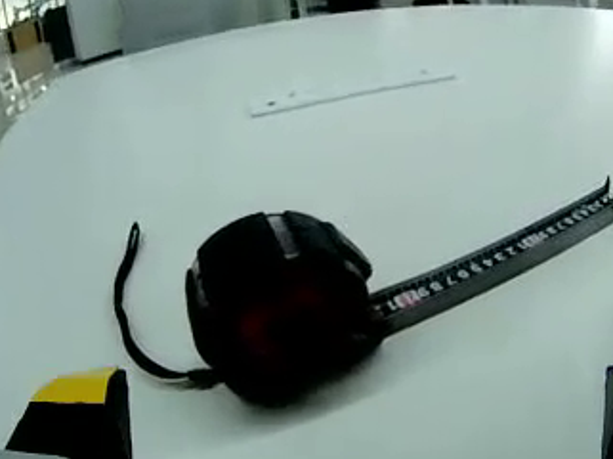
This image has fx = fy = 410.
Determine whether the case at x=283, y=303 is located at a distance greater than 10 cm from the camera.

Yes.

Do you think the point at x=96, y=16 or the point at x=377, y=247 is closer to the camera?

point at x=377, y=247

Camera distance of the point at x=604, y=134 in centimeters? Leave out the unit.

36.1

depth of the point at x=205, y=174
Answer in centimeters. Leave out the unit.

38.2

Camera-wise, the point at x=579, y=44 or the point at x=178, y=379, which is closer?

point at x=178, y=379

how far away is the point at x=121, y=121 from the camera in this shot
Answer in centimeters. Leave out the unit.

52.9

